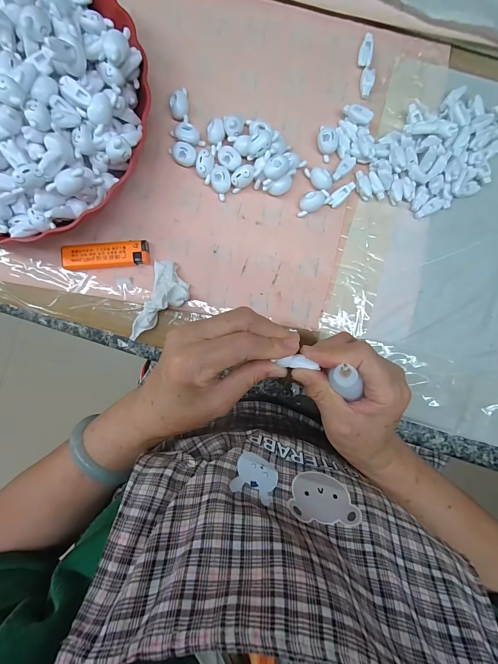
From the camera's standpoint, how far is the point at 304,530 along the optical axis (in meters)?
0.194

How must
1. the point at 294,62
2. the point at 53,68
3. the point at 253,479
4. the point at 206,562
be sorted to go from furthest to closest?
the point at 294,62
the point at 53,68
the point at 253,479
the point at 206,562

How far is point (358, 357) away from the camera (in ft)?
0.680

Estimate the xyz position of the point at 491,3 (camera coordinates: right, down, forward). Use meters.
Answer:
(0.230, -0.312, 0.288)

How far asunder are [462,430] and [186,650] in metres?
0.316

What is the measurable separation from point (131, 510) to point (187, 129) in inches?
12.52

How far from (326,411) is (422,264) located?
18.9cm

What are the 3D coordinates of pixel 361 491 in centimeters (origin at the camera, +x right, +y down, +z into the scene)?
(8.6, 12.1, 23.0)

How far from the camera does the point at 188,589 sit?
15.3cm

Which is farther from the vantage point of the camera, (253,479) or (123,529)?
(253,479)

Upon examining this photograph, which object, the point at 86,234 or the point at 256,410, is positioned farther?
the point at 256,410

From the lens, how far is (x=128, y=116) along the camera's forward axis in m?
0.270

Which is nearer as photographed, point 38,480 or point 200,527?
point 200,527

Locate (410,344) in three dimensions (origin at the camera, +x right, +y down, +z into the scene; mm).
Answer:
(165, 13, 310)

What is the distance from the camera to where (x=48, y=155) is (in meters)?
0.237

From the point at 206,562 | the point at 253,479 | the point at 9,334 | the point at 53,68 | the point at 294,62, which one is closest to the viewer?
the point at 206,562

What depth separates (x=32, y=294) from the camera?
30.3cm

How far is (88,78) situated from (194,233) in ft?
0.471

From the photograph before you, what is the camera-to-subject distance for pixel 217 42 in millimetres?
304

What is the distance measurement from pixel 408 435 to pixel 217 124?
1.207 ft

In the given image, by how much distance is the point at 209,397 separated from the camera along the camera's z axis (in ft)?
0.702

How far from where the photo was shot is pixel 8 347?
3.524 ft

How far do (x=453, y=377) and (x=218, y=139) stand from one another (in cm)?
33.5
